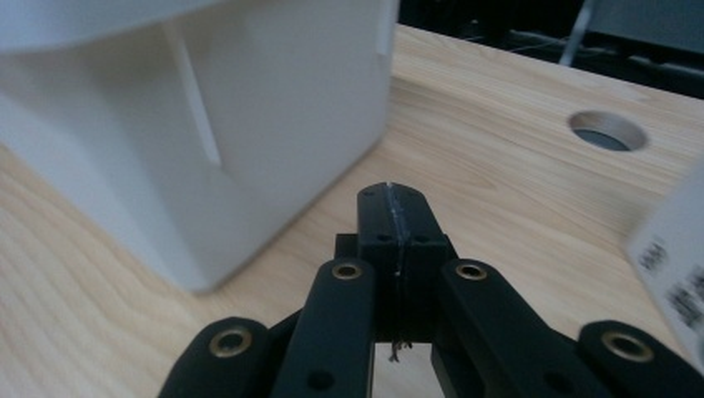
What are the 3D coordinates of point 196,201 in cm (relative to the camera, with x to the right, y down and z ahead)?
(-5.4, 0.1, 12.6)

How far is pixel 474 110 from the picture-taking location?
269 millimetres

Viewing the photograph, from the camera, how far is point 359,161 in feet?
0.745

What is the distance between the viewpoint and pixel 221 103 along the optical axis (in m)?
0.116

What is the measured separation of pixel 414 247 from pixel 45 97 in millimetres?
93

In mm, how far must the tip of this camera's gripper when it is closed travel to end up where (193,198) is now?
65

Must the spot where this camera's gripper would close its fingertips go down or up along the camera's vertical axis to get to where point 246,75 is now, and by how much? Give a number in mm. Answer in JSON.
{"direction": "up", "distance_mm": 47}

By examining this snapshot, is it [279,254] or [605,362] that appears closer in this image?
[605,362]

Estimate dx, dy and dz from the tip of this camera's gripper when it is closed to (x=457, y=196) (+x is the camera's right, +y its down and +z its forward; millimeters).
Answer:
(51, -8, 92)

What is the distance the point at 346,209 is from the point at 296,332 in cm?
14.2

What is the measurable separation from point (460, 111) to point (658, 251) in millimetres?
152

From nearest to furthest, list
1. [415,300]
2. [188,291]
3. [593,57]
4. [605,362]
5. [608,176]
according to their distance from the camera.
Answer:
[605,362], [415,300], [188,291], [608,176], [593,57]

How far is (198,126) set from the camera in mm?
112

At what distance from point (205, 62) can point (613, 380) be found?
0.115 metres

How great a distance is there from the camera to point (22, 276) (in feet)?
0.554

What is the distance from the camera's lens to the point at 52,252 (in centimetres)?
17.8

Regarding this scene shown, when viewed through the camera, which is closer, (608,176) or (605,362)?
(605,362)

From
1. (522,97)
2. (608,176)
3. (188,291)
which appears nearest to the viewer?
(188,291)

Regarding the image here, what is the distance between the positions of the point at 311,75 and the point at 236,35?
0.042 m

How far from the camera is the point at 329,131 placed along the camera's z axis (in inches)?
6.97

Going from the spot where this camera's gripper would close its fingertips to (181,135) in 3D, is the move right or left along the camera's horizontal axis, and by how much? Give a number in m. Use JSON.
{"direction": "left", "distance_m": 0.060}

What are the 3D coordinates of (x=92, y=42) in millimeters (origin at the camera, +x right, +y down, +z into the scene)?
(-56, -34, 78)

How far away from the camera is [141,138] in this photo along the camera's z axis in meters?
0.099

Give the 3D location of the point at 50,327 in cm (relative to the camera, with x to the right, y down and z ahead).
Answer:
(-12.6, 5.4, 15.1)

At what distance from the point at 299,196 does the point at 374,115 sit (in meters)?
0.067

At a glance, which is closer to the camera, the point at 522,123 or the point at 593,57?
the point at 522,123

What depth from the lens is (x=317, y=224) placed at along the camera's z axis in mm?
191
